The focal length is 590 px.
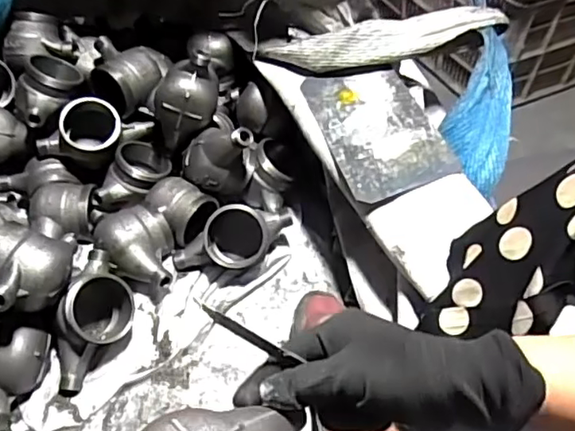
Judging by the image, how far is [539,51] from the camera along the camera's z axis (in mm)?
1124

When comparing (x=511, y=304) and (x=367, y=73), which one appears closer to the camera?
(x=511, y=304)

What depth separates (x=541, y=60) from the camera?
1150 mm

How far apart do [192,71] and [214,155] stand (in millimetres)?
113

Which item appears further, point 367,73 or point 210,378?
point 367,73

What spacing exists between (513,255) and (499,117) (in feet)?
0.961

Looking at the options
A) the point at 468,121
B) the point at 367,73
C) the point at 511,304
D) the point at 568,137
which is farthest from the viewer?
the point at 568,137

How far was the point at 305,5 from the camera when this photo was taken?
30.95 inches

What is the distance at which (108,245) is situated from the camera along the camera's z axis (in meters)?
0.716

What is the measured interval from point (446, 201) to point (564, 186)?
0.195m

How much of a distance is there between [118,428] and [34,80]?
0.467m

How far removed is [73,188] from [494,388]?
62.2cm

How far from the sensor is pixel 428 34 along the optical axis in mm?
745

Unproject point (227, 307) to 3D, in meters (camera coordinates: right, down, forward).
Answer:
(-0.075, 0.116, 0.739)

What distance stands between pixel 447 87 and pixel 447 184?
2.300 ft

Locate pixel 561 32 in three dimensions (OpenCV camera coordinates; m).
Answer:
(0.508, -0.341, 1.118)

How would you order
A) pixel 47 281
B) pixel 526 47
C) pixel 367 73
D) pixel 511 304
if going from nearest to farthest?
pixel 511 304, pixel 47 281, pixel 367 73, pixel 526 47

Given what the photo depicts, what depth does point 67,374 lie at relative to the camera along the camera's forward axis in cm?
66.3

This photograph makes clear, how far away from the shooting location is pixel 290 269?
0.792 metres

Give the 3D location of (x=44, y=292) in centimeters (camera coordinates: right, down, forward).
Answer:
(-26.0, 8.2, 62.1)

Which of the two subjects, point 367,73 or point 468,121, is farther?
point 367,73

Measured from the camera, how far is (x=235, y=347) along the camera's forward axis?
71.0cm

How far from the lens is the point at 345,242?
715 millimetres
